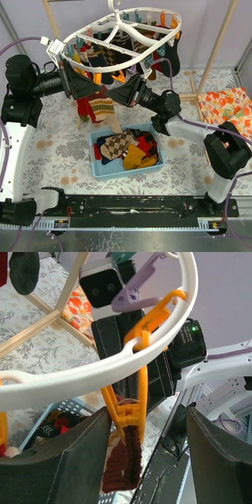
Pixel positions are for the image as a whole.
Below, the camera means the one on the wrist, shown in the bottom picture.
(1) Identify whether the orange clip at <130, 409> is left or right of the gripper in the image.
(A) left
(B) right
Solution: A
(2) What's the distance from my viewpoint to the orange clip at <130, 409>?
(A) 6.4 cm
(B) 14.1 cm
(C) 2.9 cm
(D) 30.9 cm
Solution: B
